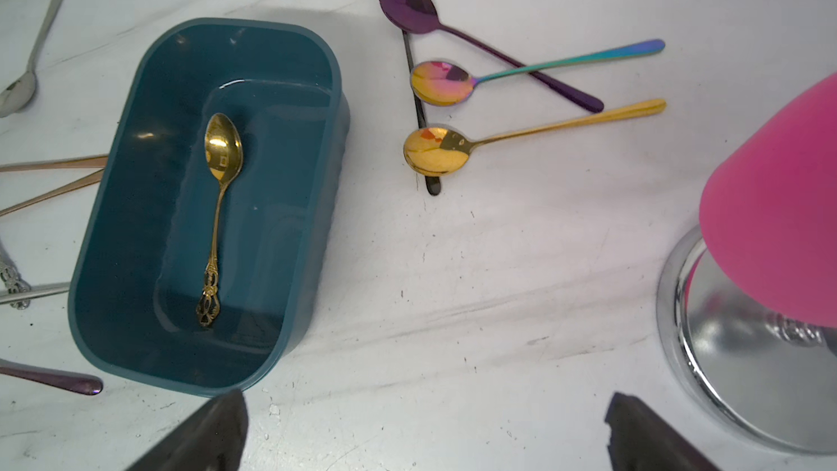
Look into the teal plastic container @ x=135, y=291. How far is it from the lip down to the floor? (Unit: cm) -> 6.1
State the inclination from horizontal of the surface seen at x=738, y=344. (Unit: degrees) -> 3
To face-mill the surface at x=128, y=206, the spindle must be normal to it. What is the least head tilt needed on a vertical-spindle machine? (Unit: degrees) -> 79
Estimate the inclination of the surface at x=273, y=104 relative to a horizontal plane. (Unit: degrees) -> 2
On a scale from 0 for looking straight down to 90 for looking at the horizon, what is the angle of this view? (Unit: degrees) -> 10
